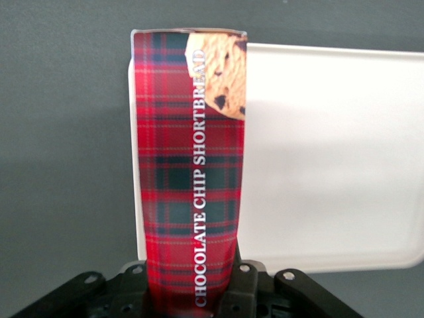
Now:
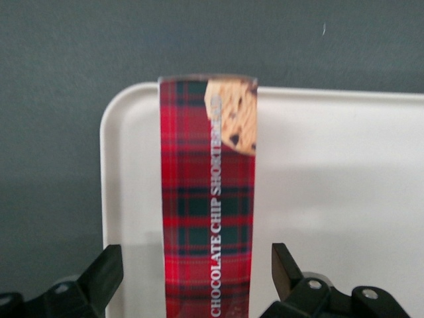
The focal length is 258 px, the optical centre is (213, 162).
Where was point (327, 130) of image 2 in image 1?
[279, 76]
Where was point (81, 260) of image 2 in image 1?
[115, 166]
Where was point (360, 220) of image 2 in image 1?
[301, 139]
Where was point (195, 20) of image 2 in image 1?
out of view
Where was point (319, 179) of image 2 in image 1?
[273, 110]
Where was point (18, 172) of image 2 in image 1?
[70, 105]
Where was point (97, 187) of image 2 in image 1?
[124, 115]
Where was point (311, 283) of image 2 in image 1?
on the gripper
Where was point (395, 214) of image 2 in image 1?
[325, 134]
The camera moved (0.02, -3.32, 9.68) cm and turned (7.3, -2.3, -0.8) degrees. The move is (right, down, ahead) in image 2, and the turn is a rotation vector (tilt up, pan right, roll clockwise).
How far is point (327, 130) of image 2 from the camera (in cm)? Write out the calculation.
Match in image 1: (279, 76)
Lens distortion: small
With the camera's turn undone = (279, 76) rotated by (-7.3, 2.3, 0.8) degrees = (289, 111)
Disparity in x = 289 - 327 = -38 px
Pixels from centre = 289 - 213 = 76 px
Depth = (focal length * move right - pixels from centre * move ahead) / disparity = (258 * 0.02 - 76 * 9.68) / (-38) = (5.16 - 735.68) / (-38) = -730.52 / (-38) = 19.2 cm
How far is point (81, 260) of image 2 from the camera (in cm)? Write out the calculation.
Match in image 1: (115, 166)
Lens distortion: small
With the camera's turn undone = (115, 166) rotated by (-7.3, 2.3, 0.8) degrees = (126, 198)
Disparity in y = 198 - 260 = -62 px
Pixels from centre = 198 - 162 = 36 px
Depth = (focal length * move down - pixels from centre * move ahead) / disparity = (258 * (-3.32) - 36 * 9.68) / (-62) = (-856.56 - 348.48) / (-62) = -1205.04 / (-62) = 19.4 cm
